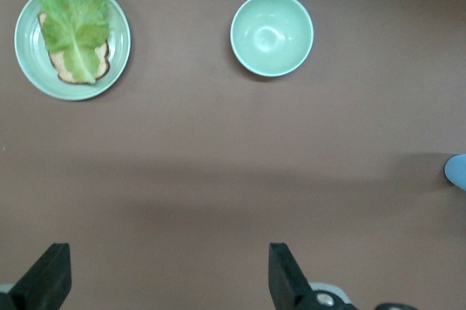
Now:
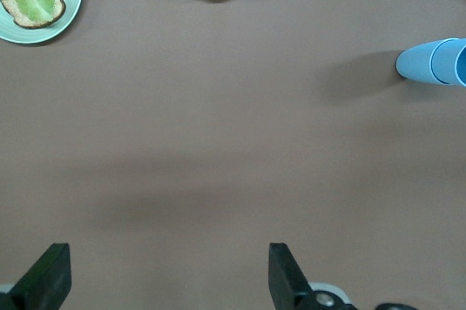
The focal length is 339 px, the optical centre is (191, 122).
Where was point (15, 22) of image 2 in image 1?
[58, 76]
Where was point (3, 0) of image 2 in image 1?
[52, 55]
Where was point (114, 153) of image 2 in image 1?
[134, 219]
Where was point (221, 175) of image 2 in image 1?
[241, 259]
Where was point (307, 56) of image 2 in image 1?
[349, 147]
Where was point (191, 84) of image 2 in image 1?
[223, 160]
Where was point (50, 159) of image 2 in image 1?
[68, 215]
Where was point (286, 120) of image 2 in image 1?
[317, 211]
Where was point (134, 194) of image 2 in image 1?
[147, 264]
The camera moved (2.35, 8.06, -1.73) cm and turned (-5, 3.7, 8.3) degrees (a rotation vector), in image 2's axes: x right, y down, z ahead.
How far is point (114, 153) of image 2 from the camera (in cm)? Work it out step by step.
Match in image 1: (134, 219)
Lens distortion: small
Corrected for the turn = (134, 219) rotated by (5, -3.7, -8.3) degrees = (125, 197)
Disparity in y = 197 - 153 = 44 px
Pixels from centre = 197 - 122 = 75 px
Depth = (focal length * move down - pixels from centre * move ahead) / disparity = (339 * 8.06 - 75 * (-1.73)) / 44 = (2732.34 - (-129.75)) / 44 = 2862.09 / 44 = 65.0 cm
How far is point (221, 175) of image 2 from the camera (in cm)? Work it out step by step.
Match in image 1: (241, 259)
Lens distortion: small
Corrected for the turn = (241, 259) rotated by (5, -3.7, -8.3) degrees = (234, 218)
Disparity in y = 218 - 175 = 43 px
Pixels from centre = 218 - 122 = 96 px
Depth = (focal length * move down - pixels from centre * move ahead) / disparity = (339 * 8.06 - 96 * (-1.73)) / 43 = (2732.34 - (-166.08)) / 43 = 2898.42 / 43 = 67.4 cm
